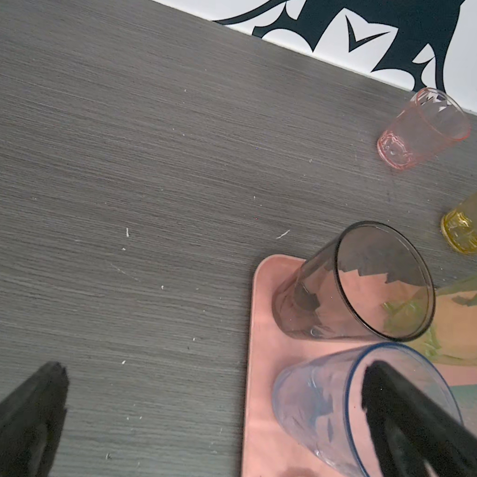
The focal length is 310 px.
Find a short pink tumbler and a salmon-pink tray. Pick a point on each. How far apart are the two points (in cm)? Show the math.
Short pink tumbler: pixel (412, 132), depth: about 43.4 cm
Salmon-pink tray: pixel (276, 460), depth: about 28.4 cm
Offset in the image plane: about 38.3 cm
Depth offset = 43.4 - 28.4 = 15.0 cm
Distance = sqrt(offset in the image plane^2 + depth offset^2) = sqrt(38.3^2 + 15.0^2) = 41.1 cm
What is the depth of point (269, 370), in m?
0.315
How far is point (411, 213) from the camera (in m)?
0.458
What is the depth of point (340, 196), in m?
0.437
